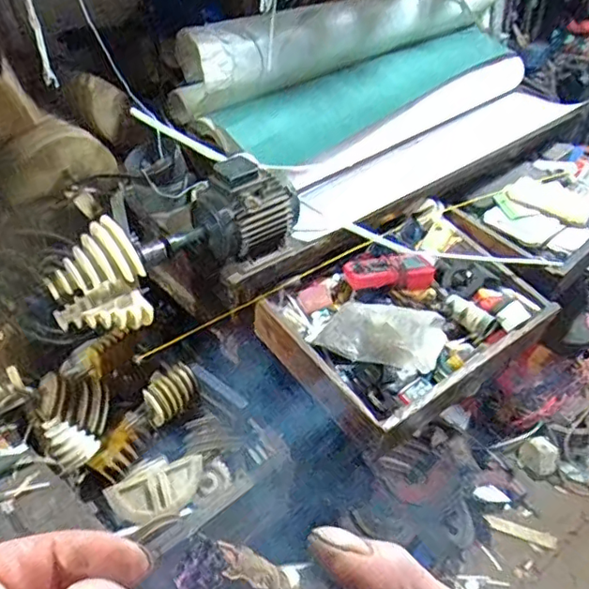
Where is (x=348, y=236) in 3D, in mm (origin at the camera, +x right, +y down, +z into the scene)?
(109, -117, 1173)

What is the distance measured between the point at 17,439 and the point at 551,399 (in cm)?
150.0

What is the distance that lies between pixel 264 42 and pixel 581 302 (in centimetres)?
130.2

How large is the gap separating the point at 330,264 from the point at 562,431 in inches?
41.48

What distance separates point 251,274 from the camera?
3.458 feet

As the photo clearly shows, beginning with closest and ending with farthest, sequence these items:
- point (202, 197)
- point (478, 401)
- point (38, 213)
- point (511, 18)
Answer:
point (202, 197) < point (38, 213) < point (478, 401) < point (511, 18)

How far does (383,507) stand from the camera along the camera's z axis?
4.596 feet

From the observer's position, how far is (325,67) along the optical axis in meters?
1.399

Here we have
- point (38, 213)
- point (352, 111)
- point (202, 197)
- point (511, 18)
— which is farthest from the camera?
point (511, 18)

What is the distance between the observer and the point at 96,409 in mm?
1086

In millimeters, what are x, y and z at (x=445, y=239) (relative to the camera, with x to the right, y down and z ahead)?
(346, -126, 1334)

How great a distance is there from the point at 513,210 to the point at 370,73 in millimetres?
502

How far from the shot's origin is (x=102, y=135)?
123.7cm

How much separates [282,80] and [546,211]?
0.744 metres

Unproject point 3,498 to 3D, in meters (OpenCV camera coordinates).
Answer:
(-0.431, 0.302, 0.858)

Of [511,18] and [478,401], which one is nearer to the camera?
[478,401]

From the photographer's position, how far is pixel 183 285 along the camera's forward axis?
1270 millimetres

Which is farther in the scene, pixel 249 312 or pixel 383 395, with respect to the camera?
pixel 249 312

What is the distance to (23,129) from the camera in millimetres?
1107

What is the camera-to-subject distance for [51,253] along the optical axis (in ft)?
3.781

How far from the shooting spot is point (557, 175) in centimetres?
161.9

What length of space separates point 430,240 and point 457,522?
730 mm

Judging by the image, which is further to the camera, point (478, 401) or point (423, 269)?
point (478, 401)
